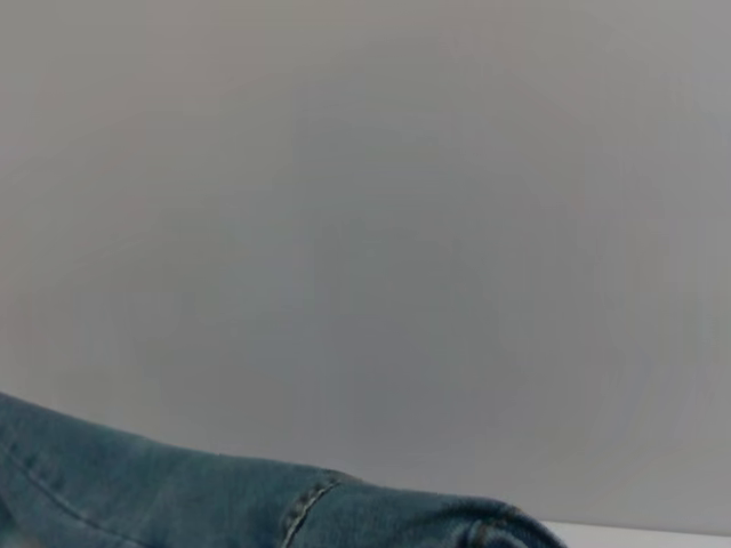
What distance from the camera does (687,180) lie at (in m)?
0.360

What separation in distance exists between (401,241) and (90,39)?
276mm

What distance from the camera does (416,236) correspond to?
0.435m

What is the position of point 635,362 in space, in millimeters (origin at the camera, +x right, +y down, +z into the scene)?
(152, 50, 403)

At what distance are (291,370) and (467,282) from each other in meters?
0.168

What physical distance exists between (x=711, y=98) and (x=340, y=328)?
10.56 inches

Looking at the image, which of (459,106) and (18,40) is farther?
(18,40)

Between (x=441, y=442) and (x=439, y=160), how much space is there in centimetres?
19.7

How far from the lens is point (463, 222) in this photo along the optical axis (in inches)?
16.41

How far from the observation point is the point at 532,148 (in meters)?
0.385

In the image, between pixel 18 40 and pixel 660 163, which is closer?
pixel 660 163

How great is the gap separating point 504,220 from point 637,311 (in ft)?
0.296

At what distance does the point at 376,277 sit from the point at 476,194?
0.093m

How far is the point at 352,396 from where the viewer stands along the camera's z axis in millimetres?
504

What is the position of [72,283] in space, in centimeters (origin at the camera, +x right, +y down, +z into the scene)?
(-27.1, 0.7, 62.9)

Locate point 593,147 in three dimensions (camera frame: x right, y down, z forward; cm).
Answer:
(11.8, -6.8, 37.2)

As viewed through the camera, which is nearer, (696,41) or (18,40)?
(696,41)

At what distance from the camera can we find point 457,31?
378 millimetres

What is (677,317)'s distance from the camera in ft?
1.265

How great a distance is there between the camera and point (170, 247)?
54.7 centimetres

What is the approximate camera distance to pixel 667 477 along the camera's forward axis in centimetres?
41.7
